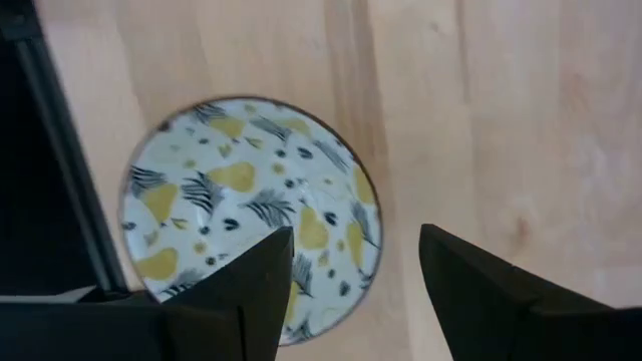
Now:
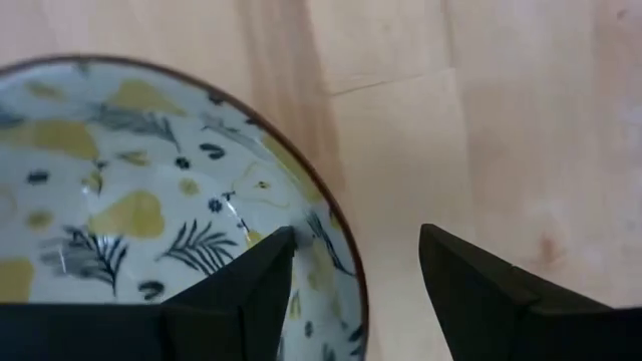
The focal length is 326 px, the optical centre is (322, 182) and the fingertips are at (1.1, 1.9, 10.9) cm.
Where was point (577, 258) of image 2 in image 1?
[541, 234]
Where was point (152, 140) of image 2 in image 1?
[273, 137]
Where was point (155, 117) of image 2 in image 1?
[287, 129]
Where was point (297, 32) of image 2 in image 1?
[367, 77]
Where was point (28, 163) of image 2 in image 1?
[204, 134]
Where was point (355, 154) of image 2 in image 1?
[398, 156]
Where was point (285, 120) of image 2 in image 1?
[354, 132]
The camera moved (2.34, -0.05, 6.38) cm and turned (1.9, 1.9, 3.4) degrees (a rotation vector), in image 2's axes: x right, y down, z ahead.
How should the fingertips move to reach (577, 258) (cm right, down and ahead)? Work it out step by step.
In image 1: (541, 234)
Lens distortion: small
With the camera's turn undone = (541, 234) rotated by (-1.9, -1.9, -3.4) degrees = (530, 231)
Parallax in x = 530 - 577 = -47 px
Pixels from centre = 530 - 322 = 208 px
Depth = (focal length · move right - pixels from centre · move ahead) / parallax = (326 · 2.34 - 208 · 6.38) / (-47) = (762.84 - 1327.04) / (-47) = -564.2 / (-47) = 12.0 cm
Right of the camera = (x - centre x) · depth / focal length = (577 - 322) · 12.0 / 326 = 9.4 cm
Down from the camera = (y - centre y) · depth / focal length = (258 - 182) · 12.0 / 326 = 2.8 cm
Offset = (right, down, depth) - fingertips = (9.4, 2.8, 12.0) - (1.1, 1.9, 10.9) = (8.3, 0.9, 1.1) cm
Between the fingers? no
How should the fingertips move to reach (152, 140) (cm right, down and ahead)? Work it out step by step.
In image 1: (273, 137)
Lens distortion: small
With the camera's turn undone = (273, 137) rotated by (-1.9, -1.9, -3.4) degrees = (260, 151)
Parallax in x = 260 - 152 = 108 px
Pixels from centre = 260 - 322 = -62 px
Depth = (focal length · move right - pixels from centre · move ahead) / parallax = (326 · 2.34 - (-62) · 6.38) / 108 = (762.84 - (-395.56)) / 108 = 1158.4 / 108 = 10.7 cm
Right of the camera = (x - centre x) · depth / focal length = (152 - 322) · 10.7 / 326 = -5.6 cm
Down from the camera = (y - centre y) · depth / focal length = (140 - 182) · 10.7 / 326 = -1.4 cm
Offset = (right, down, depth) - fingertips = (-5.6, -1.4, 10.7) - (1.1, 1.9, 10.9) = (-6.7, -3.3, -0.2) cm
Between the fingers? no
